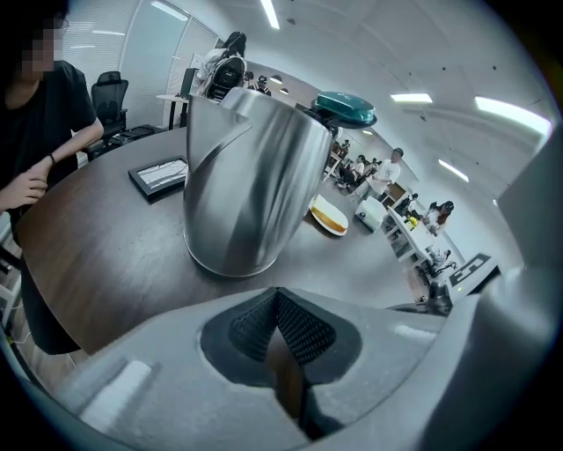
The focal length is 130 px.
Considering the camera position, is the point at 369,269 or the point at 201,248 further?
the point at 369,269

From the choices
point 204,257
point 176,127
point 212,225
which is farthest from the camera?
point 176,127

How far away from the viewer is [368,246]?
44.4cm

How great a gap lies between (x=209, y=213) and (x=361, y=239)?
1.661 ft

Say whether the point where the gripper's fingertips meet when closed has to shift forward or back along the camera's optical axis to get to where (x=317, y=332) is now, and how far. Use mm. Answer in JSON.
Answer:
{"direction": "back", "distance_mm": 50}

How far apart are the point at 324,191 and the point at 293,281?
0.480 metres

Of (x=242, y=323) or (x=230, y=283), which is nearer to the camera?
(x=242, y=323)

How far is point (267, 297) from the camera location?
0.088 m

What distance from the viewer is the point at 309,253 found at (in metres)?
0.286

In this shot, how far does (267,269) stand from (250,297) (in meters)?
0.134

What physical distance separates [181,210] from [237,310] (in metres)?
0.224

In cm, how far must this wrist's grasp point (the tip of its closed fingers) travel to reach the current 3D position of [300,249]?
17.5

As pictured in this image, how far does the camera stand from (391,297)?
313mm

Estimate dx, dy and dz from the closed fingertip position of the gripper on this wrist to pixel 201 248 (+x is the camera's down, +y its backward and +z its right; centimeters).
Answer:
(-2.4, -4.3, -10.6)

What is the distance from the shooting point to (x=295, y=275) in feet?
0.763

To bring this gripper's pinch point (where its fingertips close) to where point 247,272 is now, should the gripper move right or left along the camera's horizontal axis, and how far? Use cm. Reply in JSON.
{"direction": "left", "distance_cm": 5.4}

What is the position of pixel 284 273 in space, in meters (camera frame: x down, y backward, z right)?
(0.084, -0.226, 0.009)

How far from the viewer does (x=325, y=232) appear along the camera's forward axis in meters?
0.366

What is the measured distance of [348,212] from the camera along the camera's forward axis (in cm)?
55.9

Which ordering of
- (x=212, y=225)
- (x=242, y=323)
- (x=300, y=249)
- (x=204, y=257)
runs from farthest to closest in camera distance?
1. (x=300, y=249)
2. (x=204, y=257)
3. (x=212, y=225)
4. (x=242, y=323)

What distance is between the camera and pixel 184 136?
0.387m

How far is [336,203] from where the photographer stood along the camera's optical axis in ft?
1.844

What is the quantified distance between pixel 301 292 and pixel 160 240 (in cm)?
20.9

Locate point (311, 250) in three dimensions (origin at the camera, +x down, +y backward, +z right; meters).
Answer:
(0.057, -0.295, 0.073)

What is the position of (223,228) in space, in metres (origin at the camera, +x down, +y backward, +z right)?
(0.003, -0.133, -0.059)

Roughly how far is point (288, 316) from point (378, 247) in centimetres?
57.2
